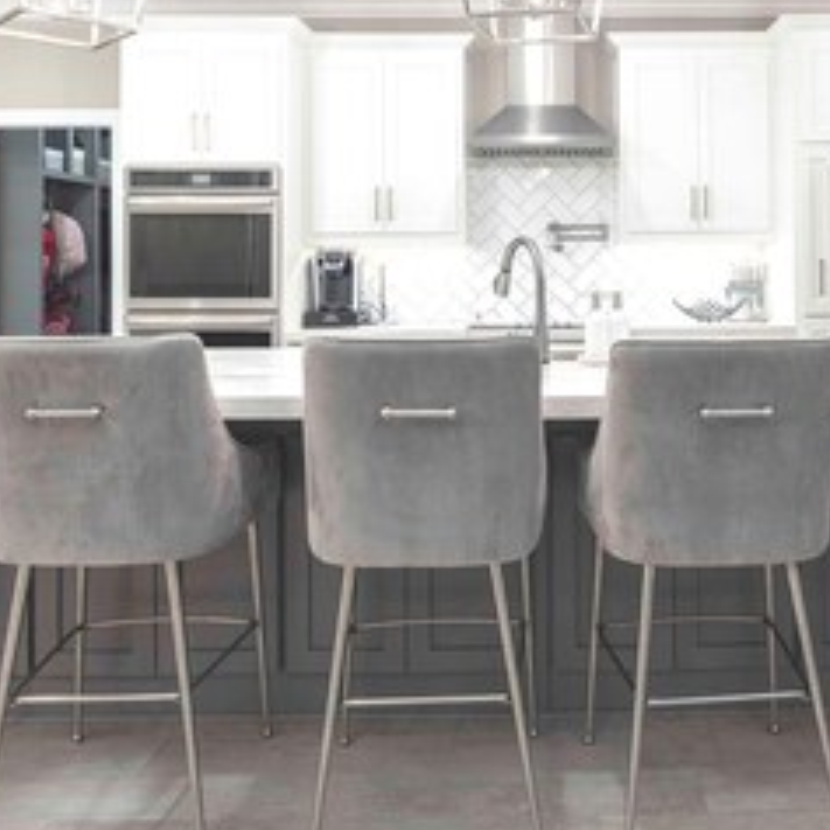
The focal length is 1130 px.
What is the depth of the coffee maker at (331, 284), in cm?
501.6
